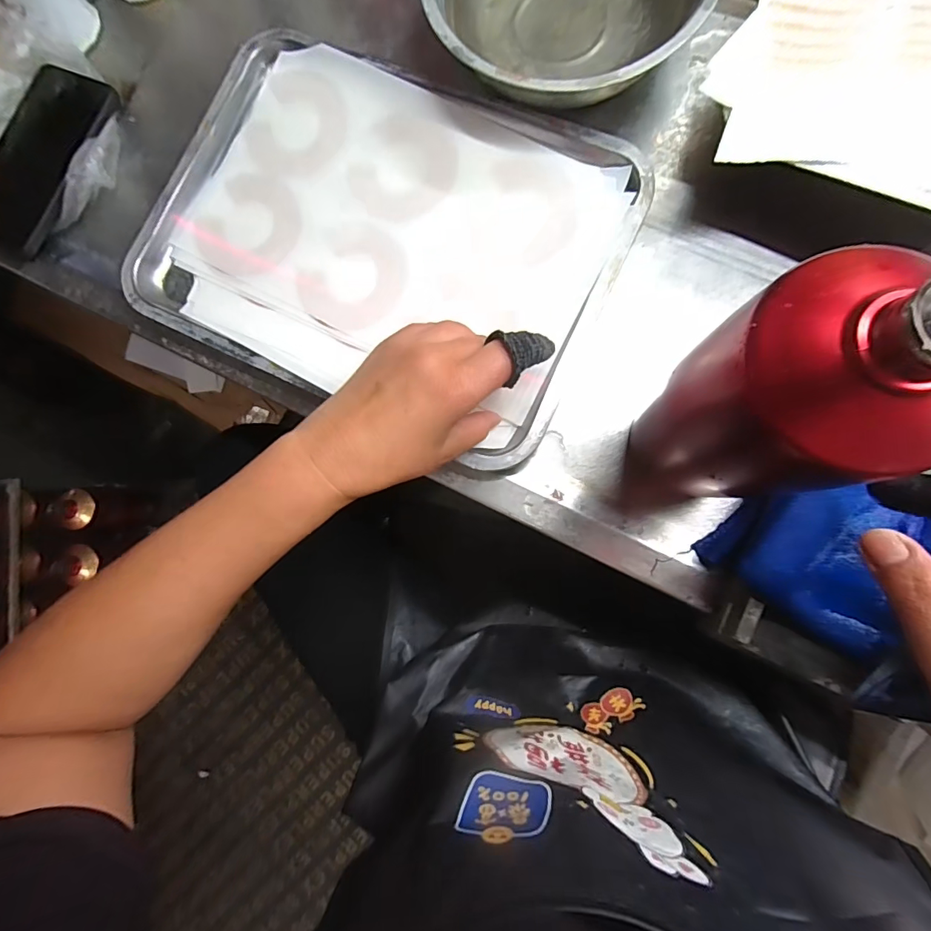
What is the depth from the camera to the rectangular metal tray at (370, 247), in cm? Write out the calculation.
Opposite edges: (192, 140), (591, 331)
Physical size parallel to the image plane ≈ 32.9 cm
Apparent size = sqrt((591 - 192)^2 + (331 - 140)^2) = 442 px
Focal length ≈ 460 px
Depth = focal length * physical size / apparent size = 460 * 32.9 / 442 = 34.2 cm
